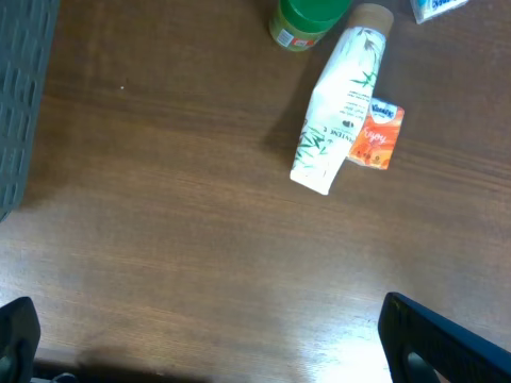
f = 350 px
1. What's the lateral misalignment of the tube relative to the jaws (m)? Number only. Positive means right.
0.146
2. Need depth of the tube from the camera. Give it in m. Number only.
0.390
